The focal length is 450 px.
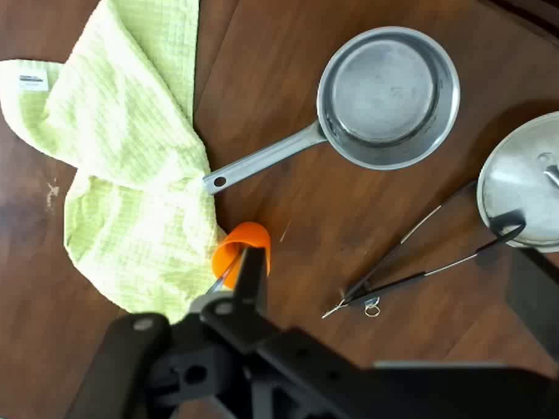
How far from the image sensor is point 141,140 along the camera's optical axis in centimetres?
61.1

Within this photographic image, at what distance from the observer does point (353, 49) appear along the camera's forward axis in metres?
0.52

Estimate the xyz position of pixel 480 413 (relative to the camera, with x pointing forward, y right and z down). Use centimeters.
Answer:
(8.1, 3.7, 3.8)

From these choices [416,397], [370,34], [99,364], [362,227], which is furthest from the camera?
[362,227]

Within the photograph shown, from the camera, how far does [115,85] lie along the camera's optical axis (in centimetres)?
58.6

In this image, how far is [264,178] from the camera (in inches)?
24.79

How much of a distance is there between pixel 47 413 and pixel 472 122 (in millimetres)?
898

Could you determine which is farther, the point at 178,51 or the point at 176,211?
the point at 176,211

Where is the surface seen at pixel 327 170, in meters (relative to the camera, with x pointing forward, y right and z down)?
(0.615, 0.067, -0.053)

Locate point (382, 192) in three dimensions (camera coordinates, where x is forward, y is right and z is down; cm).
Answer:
(61.8, 14.3, -2.4)

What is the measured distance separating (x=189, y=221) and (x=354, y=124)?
266 millimetres

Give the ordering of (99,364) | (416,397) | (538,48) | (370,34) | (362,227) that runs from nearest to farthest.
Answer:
(416,397) < (99,364) < (370,34) < (538,48) < (362,227)

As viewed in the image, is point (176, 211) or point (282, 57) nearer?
point (282, 57)

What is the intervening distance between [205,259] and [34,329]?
13.90 inches

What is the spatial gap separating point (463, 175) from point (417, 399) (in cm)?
57.5

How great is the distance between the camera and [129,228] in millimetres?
670

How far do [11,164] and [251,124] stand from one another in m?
0.35

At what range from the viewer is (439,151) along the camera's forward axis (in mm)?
589

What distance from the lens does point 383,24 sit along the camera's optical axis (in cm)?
54.1

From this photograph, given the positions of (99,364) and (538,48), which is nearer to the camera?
(99,364)

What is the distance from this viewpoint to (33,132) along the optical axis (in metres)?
0.62

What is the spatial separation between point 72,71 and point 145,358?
1.907 feet

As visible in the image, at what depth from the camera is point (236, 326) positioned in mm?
109
